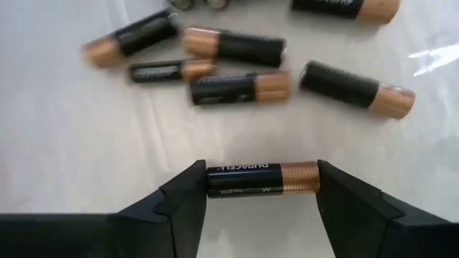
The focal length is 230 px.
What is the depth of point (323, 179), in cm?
8.9
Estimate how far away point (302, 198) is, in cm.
11.3
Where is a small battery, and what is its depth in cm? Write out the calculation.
Position in the image: (388, 100)
Endpoints: (301, 74), (411, 107)
Span in pixels = √((411 - 301)² + (107 - 74)²) = 115 px
Actual span ≈ 5.0 cm
Distance from the camera = focal length · actual span / span in pixels = 230 · 5.0 / 115 = 10.0 cm
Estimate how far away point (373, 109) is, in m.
0.107
